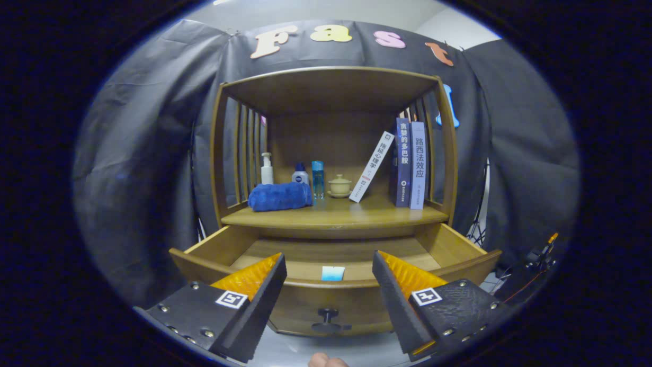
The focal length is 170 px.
The range from the camera to the surface at (204, 257) is 24.1 centimeters.
The z-distance from the camera to the surface at (222, 233) is 31.7 centimeters.
Relative to the camera, the surface at (370, 98) sits at a depth of 48.9 centimeters.
In this image, the depth of the surface at (297, 163) is roughly 62.4 centimeters.
